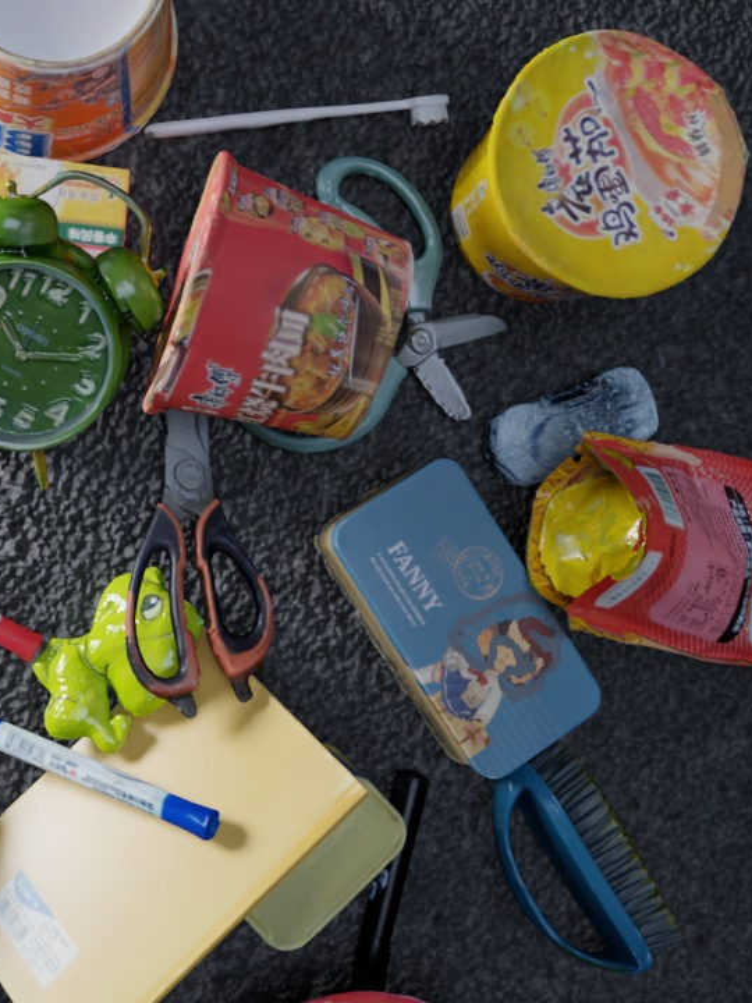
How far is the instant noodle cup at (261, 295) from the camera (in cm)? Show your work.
Opposite edges: (227, 151), (145, 413)
True size parallel to the image plane ≈ 14.2 cm
Size in pixels = √((227 − 145)² + (413 − 151)²) = 275 px
Focal length ≈ 1280 px
Distance from the camera = focal length × true size ÷ size in pixels = 1280 × 14.2 ÷ 275 = 66.1 cm
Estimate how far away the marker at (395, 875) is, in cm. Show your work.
Opposite edges: (413, 770), (366, 990)
True size parallel to the image plane ≈ 13.0 cm
Size in pixels = √((413 − 366)² + (990 − 770)²) = 225 px
Distance from the camera = focal length × true size ÷ size in pixels = 1280 × 13.0 ÷ 225 = 74.0 cm
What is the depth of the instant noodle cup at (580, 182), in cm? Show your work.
Opposite edges: (455, 178), (745, 178)
True size parallel to the image plane ≈ 16.0 cm
Size in pixels = 745 − 455 = 290 px
Distance from the camera = focal length × true size ÷ size in pixels = 1280 × 16.0 ÷ 290 = 70.6 cm
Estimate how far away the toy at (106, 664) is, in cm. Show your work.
Opposite edges: (46, 730), (172, 613)
True size parallel to the image plane ≈ 9.5 cm
Size in pixels = √((172 − 46)² + (730 − 613)²) = 172 px
Distance from the camera = focal length × true size ÷ size in pixels = 1280 × 9.5 ÷ 172 = 70.7 cm
